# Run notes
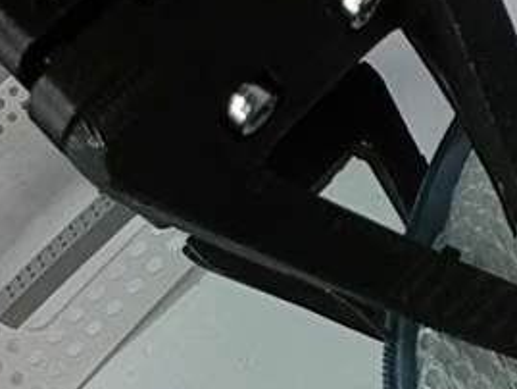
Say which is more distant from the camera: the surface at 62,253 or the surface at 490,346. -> the surface at 62,253
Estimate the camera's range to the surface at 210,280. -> 33.5 cm
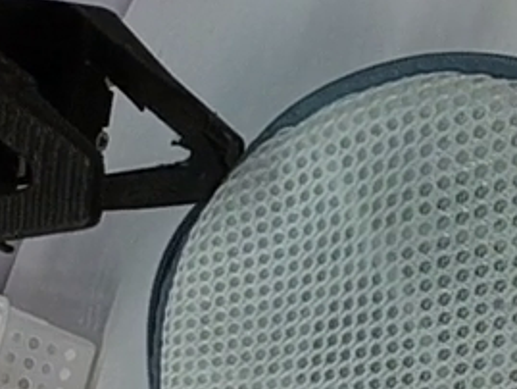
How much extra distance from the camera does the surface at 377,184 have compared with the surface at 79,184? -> 3.0 cm
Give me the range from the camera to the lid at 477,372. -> 13.3 cm
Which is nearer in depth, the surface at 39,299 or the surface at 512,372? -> the surface at 512,372
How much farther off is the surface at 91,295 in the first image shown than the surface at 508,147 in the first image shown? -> 20.6 cm
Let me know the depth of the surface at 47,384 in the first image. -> 31.3 cm
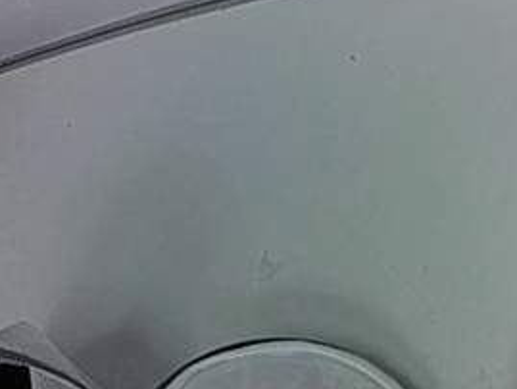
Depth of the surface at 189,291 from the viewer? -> 41.3 cm
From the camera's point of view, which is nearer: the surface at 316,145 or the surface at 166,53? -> the surface at 316,145
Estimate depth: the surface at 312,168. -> 41.9 cm
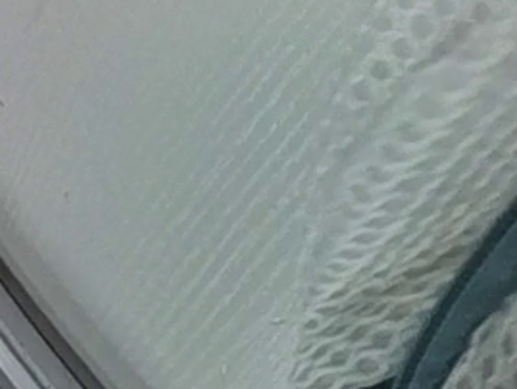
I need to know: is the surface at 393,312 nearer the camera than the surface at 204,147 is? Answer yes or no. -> yes
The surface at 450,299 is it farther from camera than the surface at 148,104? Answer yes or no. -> no
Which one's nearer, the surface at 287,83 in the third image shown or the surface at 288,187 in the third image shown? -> the surface at 288,187 in the third image shown
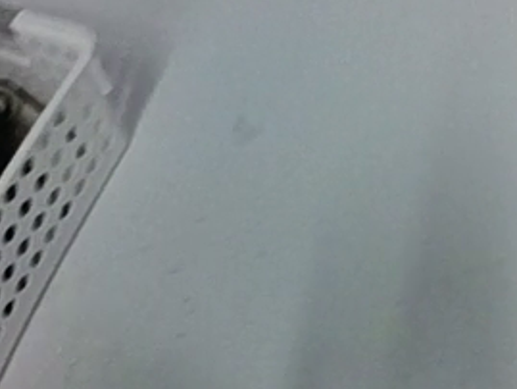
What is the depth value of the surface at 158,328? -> 32.6 cm
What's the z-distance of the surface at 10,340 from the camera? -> 33.1 cm
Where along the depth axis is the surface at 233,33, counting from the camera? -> 40.7 cm
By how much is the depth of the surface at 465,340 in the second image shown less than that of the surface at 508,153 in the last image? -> 19.4 cm
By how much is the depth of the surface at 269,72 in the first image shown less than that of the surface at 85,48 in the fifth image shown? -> 22.2 cm
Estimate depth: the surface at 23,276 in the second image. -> 67.0 cm
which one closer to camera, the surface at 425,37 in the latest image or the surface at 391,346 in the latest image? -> the surface at 391,346 in the latest image
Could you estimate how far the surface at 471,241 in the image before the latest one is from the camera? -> 10.2 cm
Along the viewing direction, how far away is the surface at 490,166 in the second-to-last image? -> 10.1 cm
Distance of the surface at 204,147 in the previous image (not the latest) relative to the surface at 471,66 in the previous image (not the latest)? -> 5.6 cm
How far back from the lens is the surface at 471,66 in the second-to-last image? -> 10.2 cm
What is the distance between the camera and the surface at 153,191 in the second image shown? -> 18.2 cm
